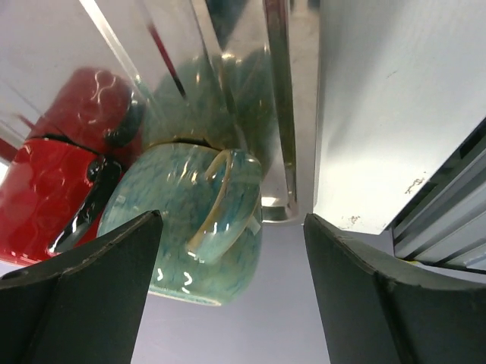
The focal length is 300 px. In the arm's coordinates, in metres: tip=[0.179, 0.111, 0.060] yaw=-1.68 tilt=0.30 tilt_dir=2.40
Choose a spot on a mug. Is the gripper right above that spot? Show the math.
Mug: at (203, 189)
Going straight down, the gripper lands at: (231, 219)
Gap right in the image ~ -0.019 m
Gap up in the image ~ -0.004 m
Image right, in the arm's axes = (cos(yaw), sin(yaw)) = (cos(-1.68), sin(-1.68)) = (-0.109, -0.994)
Image up, in the arm's axes = (-sin(yaw), cos(yaw)) = (0.994, -0.109)
Move = gap right * image right + gap up * image up = -0.019 * (-0.109, -0.994) + (-0.004) * (0.994, -0.109) = (-0.002, 0.019) m
Goal = tip + move = (0.179, 0.111) + (-0.002, 0.019) = (0.177, 0.130) m
Length of the move = sqrt((-0.002)**2 + 0.019**2) = 0.019 m
Lined up (within 0.02 m)? 0.019 < 0.02, so yes
